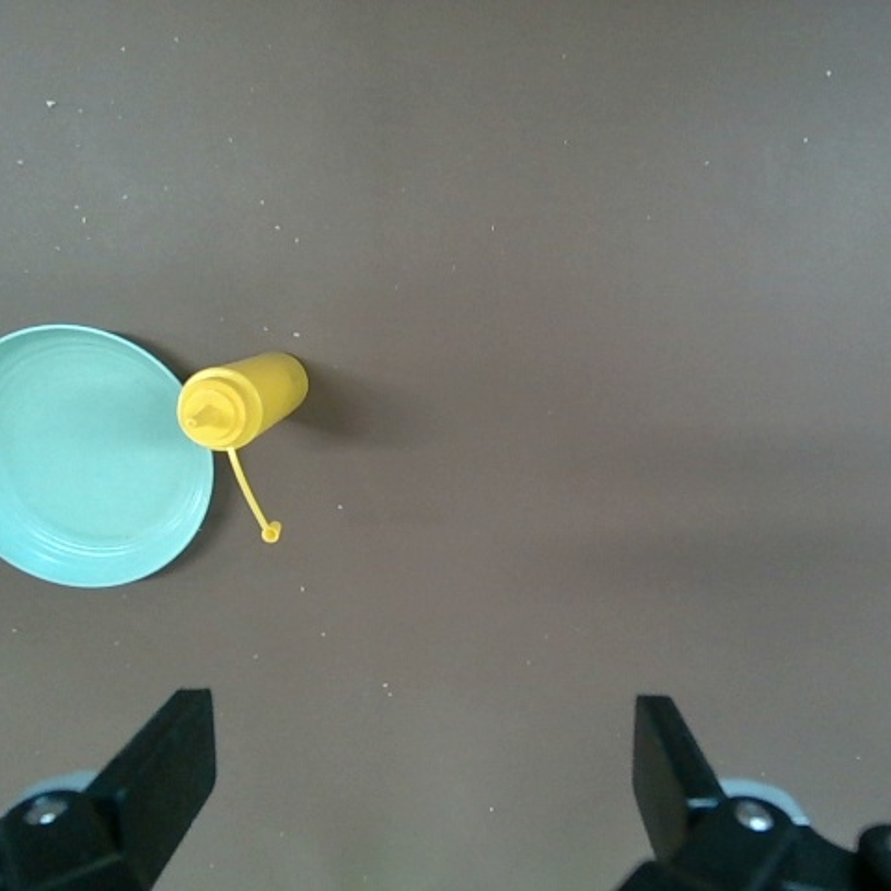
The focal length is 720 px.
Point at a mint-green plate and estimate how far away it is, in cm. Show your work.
Location: (75, 474)
Endpoints: (17, 333), (128, 582)
Size in pixels = sqrt((128 - 17)^2 + (582 - 333)^2) = 273 px
Physical size ≈ 19.8 cm
Depth = focal length * physical size / size in pixels = 720 * 19.8 / 273 = 52.2 cm
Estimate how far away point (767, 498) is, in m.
0.570
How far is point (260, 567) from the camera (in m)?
0.571
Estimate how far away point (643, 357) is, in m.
0.541
